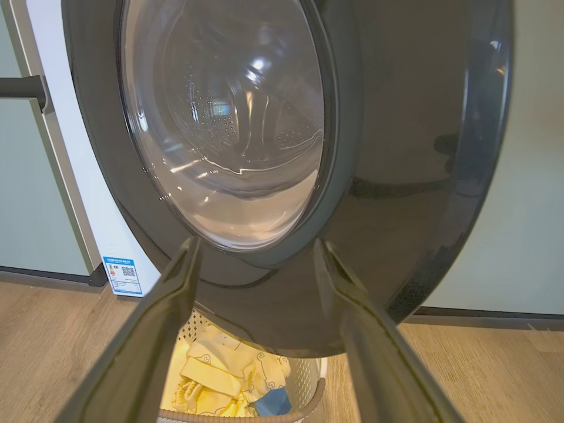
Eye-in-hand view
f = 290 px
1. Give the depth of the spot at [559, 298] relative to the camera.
about 629 mm
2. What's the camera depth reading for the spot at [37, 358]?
about 534 mm
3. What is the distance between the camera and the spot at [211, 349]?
about 462 mm
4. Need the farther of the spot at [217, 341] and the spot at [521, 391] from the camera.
the spot at [521, 391]
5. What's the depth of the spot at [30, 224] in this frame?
about 529 mm
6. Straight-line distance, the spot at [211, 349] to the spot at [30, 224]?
about 442 mm
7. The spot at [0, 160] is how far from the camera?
about 448 mm
